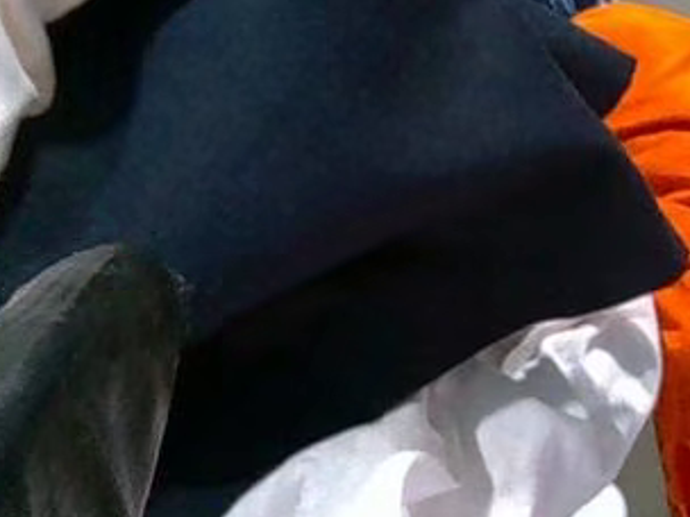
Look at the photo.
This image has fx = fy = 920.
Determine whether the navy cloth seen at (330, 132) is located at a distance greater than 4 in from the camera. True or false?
True.

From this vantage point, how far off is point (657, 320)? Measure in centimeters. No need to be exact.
About 26 cm.

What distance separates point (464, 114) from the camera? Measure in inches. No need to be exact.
About 8 in.

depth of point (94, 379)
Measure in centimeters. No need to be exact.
About 8 cm.

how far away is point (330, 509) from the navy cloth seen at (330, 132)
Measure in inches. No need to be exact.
About 3 in.

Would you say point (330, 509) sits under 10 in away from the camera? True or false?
True.

